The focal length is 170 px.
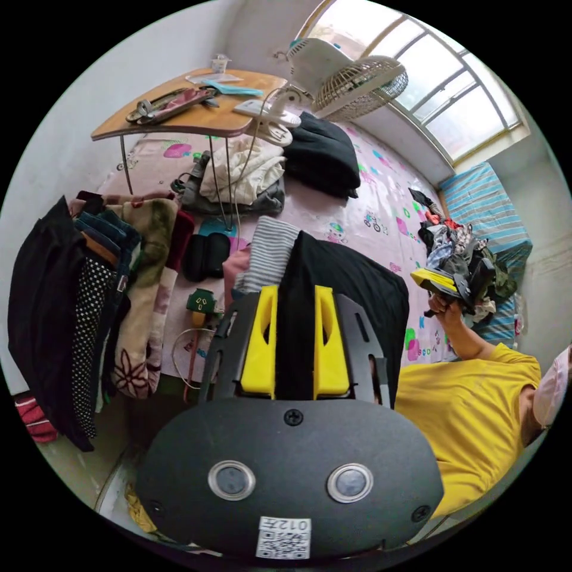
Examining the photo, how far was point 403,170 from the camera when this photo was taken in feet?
5.316

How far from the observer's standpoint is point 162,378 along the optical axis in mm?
497

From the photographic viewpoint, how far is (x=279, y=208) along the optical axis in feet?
2.508

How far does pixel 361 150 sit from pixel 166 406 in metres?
2.547

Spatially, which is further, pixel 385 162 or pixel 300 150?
pixel 385 162

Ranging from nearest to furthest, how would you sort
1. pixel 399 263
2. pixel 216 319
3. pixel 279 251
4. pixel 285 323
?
pixel 285 323 < pixel 279 251 < pixel 216 319 < pixel 399 263

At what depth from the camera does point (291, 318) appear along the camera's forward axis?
0.246 m

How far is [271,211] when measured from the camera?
0.754 m

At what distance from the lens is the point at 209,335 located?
588 mm

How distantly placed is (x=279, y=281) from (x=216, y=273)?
42.2 centimetres

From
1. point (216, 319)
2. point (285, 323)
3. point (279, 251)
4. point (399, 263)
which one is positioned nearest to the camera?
point (285, 323)

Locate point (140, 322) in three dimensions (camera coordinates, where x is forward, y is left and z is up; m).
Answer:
(0.367, 0.434, -0.090)

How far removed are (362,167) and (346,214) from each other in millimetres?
776

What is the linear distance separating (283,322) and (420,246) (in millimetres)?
1709

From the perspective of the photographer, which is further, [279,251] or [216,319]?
[216,319]

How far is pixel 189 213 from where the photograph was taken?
0.621m

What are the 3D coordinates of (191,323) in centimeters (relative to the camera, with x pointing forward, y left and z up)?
(57.9, 38.1, -12.5)

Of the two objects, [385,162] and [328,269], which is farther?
[385,162]

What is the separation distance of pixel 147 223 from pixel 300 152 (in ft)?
2.707

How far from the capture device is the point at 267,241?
1.157ft

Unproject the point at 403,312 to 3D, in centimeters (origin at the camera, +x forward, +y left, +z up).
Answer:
(36.7, -29.4, -5.4)

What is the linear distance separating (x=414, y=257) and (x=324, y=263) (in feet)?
4.511

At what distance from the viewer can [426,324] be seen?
111.8cm
